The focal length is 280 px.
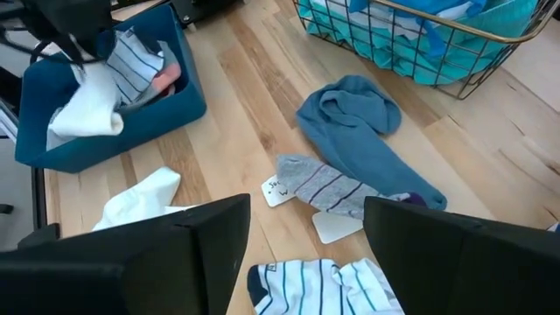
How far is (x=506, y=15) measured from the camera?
0.833 ft

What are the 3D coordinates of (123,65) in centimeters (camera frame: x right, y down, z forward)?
(-22.6, -13.6, 40.6)

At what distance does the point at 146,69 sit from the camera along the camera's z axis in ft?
1.321

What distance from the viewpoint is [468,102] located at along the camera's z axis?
1.101 feet

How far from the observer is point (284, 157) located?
11.81 inches

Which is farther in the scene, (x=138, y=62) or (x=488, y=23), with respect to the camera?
(x=138, y=62)

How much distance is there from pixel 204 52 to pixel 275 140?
218 millimetres

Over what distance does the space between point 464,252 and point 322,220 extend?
25.9cm

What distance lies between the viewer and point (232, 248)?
8.7 cm

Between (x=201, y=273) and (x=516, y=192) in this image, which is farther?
(x=516, y=192)

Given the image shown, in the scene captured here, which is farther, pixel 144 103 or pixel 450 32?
pixel 144 103

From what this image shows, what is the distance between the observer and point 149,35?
45.2 cm

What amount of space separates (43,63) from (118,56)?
147 mm

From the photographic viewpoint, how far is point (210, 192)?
361 millimetres

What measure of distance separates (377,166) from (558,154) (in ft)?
0.603

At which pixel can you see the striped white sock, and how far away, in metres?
(319, 284), 0.287 metres

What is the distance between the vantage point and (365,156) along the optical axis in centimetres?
32.5

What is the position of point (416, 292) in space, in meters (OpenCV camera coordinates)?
(0.038, 0.037, 0.078)
